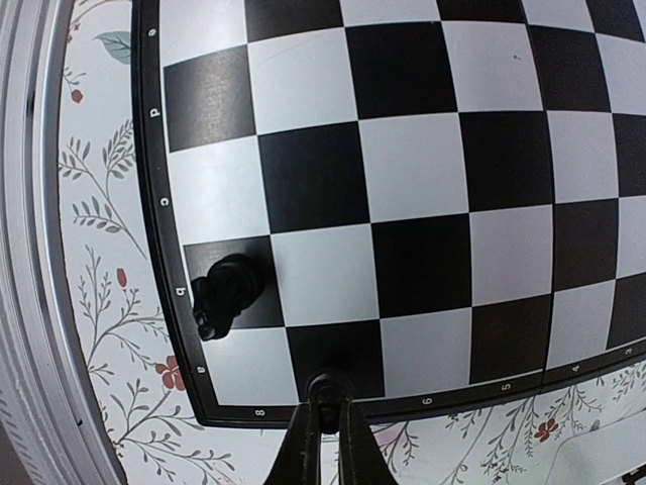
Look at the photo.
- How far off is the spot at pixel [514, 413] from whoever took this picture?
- roughly 5.1 inches
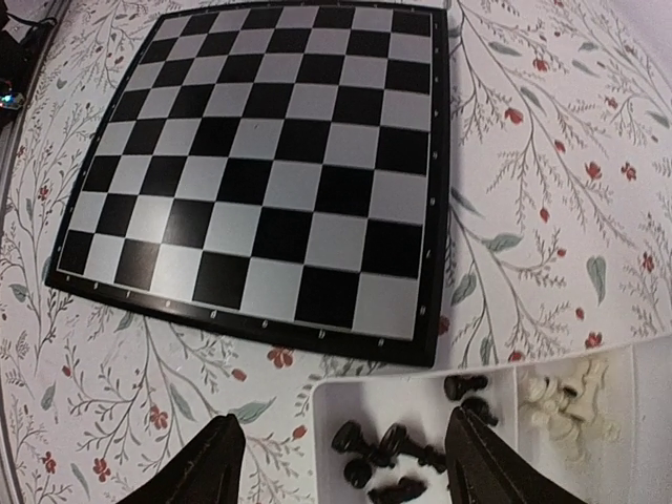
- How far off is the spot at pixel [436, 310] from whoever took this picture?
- roughly 7.3 inches
